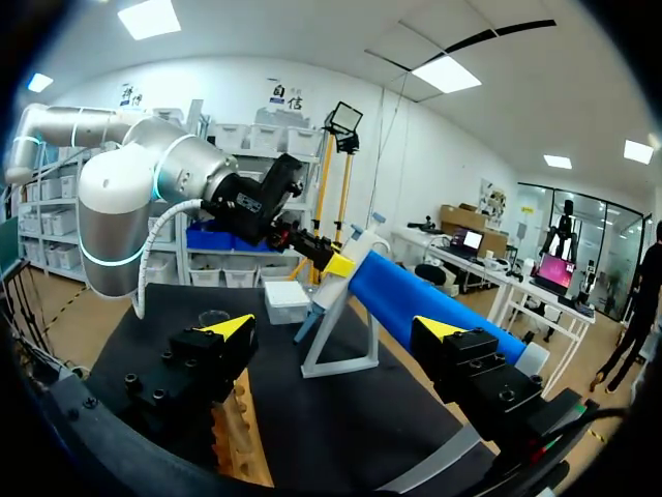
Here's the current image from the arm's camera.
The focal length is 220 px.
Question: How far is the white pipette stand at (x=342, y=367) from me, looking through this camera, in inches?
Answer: 15.6 inches

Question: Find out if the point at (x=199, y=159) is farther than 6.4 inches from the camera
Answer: yes

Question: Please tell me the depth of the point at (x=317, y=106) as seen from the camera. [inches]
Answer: 83.0 inches

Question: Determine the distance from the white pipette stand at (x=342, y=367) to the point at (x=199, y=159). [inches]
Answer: 17.2 inches

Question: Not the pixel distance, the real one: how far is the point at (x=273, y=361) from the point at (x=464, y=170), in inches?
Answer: 154.6 inches

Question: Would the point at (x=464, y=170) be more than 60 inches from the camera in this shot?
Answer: yes

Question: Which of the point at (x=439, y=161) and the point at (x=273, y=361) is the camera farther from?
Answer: the point at (x=439, y=161)

